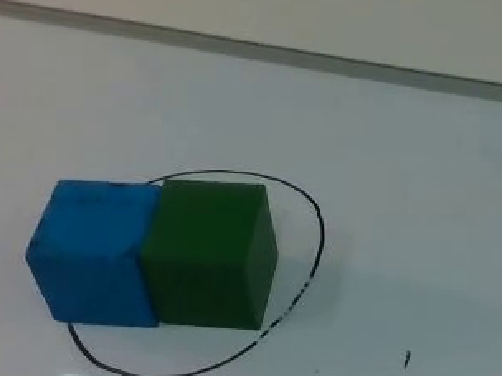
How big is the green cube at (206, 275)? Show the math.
Real size ≈ 6.6 cm
Opposite edges: (203, 326), (213, 182)
Size in pixels = sqrt((213 - 203)^2 + (326 - 182)^2) = 144 px
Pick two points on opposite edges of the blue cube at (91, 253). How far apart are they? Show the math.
Real size ≈ 6.5 cm
Opposite edges: (91, 322), (93, 181)
Size in pixels = sqrt((93 - 91)^2 + (322 - 181)^2) = 141 px
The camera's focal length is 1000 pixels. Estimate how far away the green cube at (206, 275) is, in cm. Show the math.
Depth = focal length * real size / size in pixels = 1000 * 6.6 / 144 = 45.8 cm
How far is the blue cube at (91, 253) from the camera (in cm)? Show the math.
Depth = focal length * real size / size in pixels = 1000 * 6.5 / 141 = 46.1 cm
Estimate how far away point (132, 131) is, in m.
0.566
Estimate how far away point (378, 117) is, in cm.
57.0
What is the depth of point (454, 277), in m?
0.488
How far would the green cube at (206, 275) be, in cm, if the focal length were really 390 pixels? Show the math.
Depth = focal length * real size / size in pixels = 390 * 6.6 / 144 = 17.9 cm
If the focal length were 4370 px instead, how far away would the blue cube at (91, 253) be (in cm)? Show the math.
Depth = focal length * real size / size in pixels = 4370 * 6.5 / 141 = 201.5 cm
